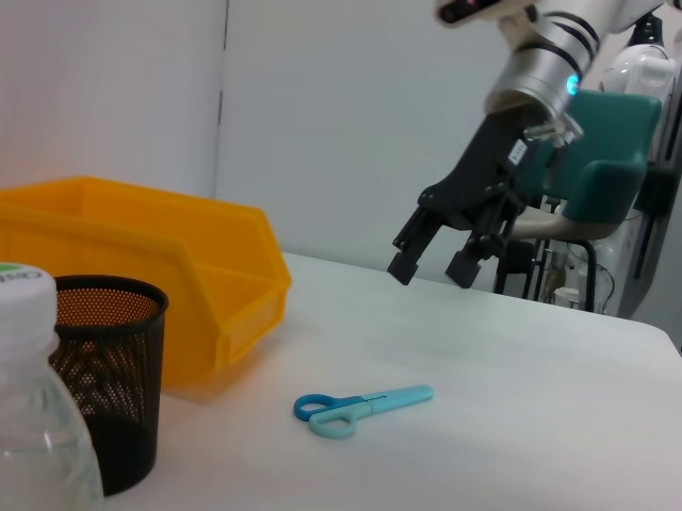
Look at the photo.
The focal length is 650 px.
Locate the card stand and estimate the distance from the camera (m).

I don't see the card stand anywhere in the frame.

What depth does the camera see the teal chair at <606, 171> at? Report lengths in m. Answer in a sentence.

The image puts the teal chair at <606, 171> at a depth of 1.298 m.

